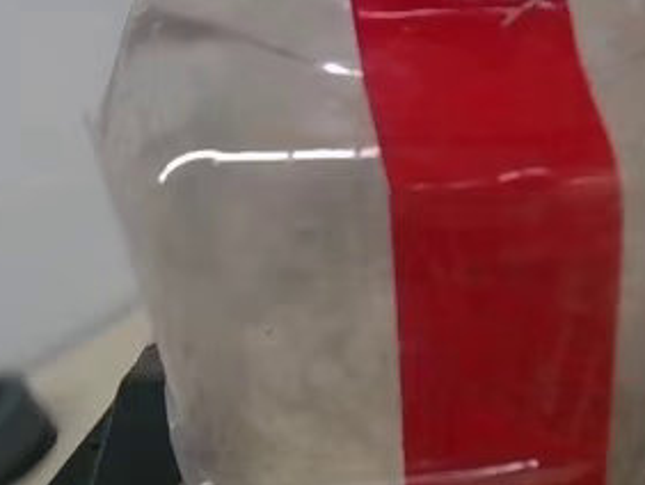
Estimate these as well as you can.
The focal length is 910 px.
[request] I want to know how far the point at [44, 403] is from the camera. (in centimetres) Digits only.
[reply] 50.6
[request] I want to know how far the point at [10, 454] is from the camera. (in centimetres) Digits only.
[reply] 44.2
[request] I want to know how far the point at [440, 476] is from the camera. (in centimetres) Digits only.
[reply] 5.9
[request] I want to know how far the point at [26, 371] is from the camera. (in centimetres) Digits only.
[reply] 54.3
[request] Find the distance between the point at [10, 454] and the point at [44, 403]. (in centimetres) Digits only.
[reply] 6.5
